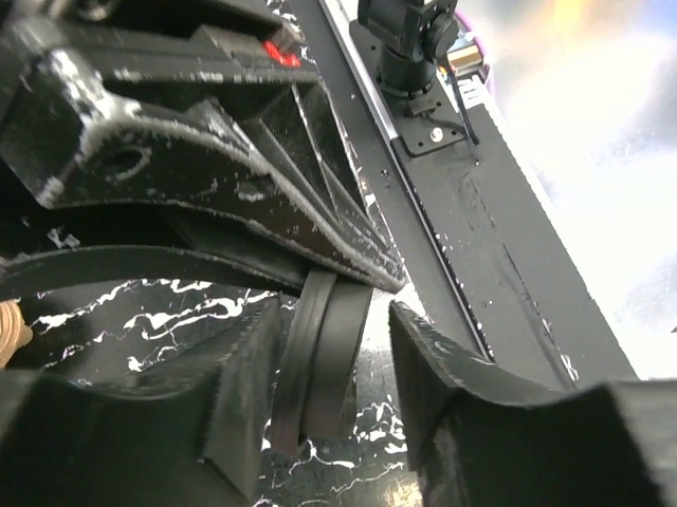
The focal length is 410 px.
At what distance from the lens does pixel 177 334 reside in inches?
16.23

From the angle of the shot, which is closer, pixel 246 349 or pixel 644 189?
pixel 246 349

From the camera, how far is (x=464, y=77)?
0.486m

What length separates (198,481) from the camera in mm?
68

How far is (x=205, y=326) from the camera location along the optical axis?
41.4 centimetres

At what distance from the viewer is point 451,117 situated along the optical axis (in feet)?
1.511

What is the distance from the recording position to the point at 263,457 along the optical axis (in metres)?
0.380

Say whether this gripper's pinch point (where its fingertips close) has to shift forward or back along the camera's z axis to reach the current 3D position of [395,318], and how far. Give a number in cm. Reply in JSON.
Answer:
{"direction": "back", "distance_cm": 2.0}

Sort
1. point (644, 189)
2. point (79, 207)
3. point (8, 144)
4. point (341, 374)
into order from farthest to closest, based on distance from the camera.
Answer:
point (644, 189)
point (341, 374)
point (79, 207)
point (8, 144)

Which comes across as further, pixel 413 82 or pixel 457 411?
pixel 413 82

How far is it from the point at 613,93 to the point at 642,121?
0.047 metres

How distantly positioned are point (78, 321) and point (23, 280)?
1.300 ft

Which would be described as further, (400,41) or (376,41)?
(376,41)

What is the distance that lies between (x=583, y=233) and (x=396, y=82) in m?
0.259

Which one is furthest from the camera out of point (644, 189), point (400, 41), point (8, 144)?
point (644, 189)

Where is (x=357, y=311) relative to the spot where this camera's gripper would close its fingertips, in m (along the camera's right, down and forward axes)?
(0.007, -0.002, -0.015)

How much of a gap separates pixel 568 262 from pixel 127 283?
457mm

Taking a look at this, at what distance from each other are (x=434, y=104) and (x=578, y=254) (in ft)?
0.732

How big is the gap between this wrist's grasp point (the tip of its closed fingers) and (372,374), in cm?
26.8

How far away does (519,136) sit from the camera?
1.524 feet

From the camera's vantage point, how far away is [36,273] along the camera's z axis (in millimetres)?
83

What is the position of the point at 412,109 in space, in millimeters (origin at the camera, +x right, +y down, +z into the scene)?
(81, -166, 461)

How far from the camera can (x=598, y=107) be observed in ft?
1.550

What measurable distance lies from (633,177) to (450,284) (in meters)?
0.240

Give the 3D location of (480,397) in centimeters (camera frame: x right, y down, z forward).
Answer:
(2.1, 2.1, 6.2)

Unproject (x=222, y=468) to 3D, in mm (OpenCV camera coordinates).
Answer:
(-22, 39, 75)

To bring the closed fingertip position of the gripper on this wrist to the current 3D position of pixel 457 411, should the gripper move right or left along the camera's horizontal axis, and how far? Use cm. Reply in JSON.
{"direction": "right", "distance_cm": 2.1}
